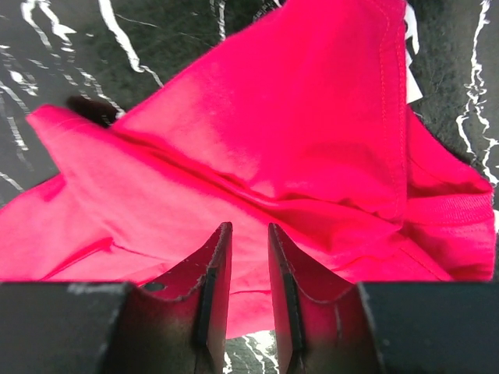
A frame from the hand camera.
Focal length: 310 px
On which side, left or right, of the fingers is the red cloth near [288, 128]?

right

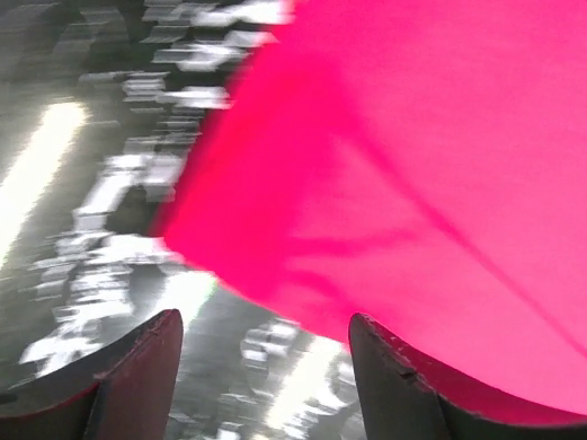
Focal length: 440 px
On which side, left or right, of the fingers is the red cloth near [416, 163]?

right

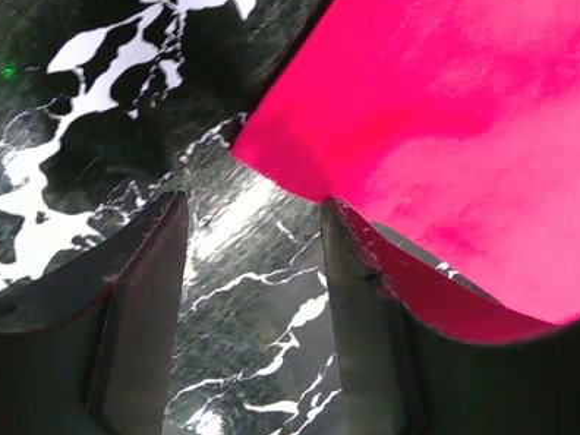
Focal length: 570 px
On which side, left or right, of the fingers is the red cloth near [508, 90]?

right

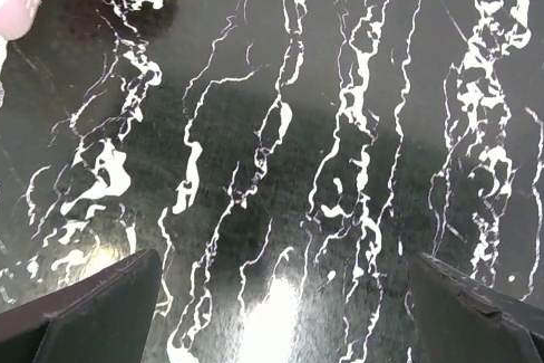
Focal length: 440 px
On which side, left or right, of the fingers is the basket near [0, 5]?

left

